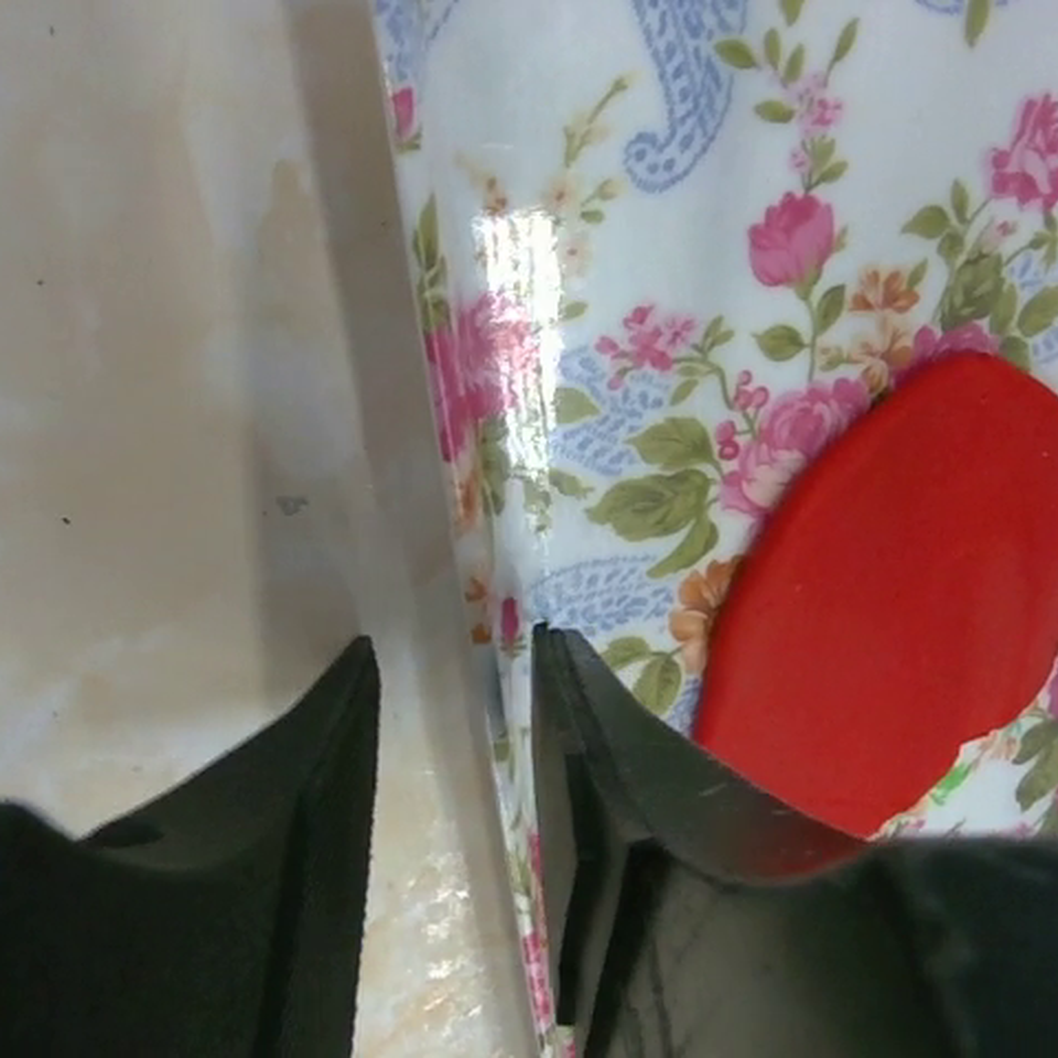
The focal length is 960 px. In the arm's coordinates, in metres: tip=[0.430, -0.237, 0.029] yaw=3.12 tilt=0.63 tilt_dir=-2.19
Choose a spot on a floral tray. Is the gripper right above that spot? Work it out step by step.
Floral tray: at (752, 199)
Spot straight below the gripper: (453, 636)
Offset right in the picture ≈ 0.047 m
Offset up in the picture ≈ 0.067 m
Picture right, in the arm's axes = (cos(yaw), sin(yaw)) = (cos(3.12), sin(3.12)) = (-1.000, 0.022)
Picture up, in the arm's axes = (-sin(yaw), cos(yaw)) = (-0.022, -1.000)
Move = offset right × picture right + offset up × picture up = 0.047 × (-1.000, 0.022) + 0.067 × (-0.022, -1.000) = (-0.048, -0.066) m
New position = tip + move = (0.430, -0.237) + (-0.048, -0.066) = (0.382, -0.303) m
Length of the move = √((-0.048)² + (-0.066)²) = 0.082 m
Lined up (within 0.02 m)? 0.082 ≥ 0.02, so no
